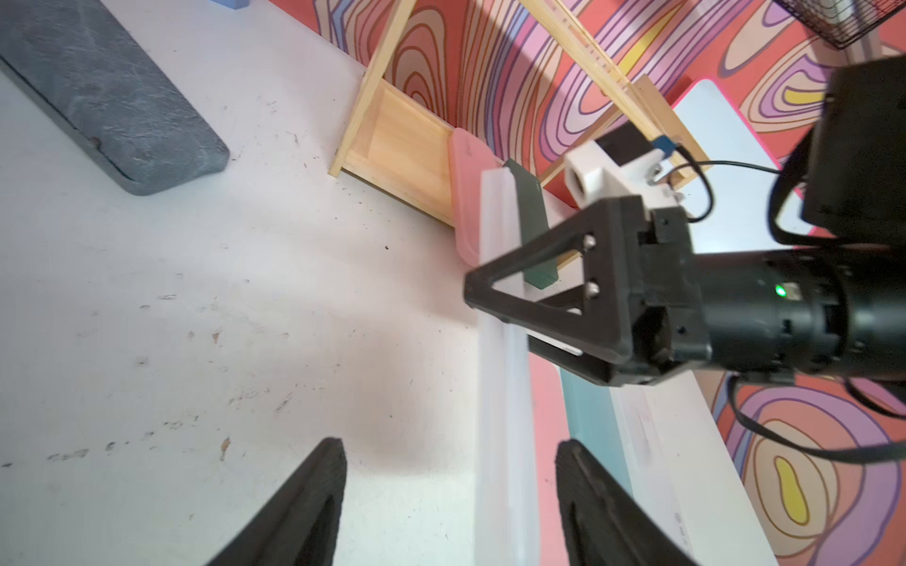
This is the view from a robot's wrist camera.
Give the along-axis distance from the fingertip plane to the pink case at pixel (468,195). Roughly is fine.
About 12 in.
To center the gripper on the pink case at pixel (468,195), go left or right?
Right.
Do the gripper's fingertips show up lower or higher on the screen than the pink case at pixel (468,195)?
Lower.
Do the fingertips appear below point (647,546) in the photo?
No.
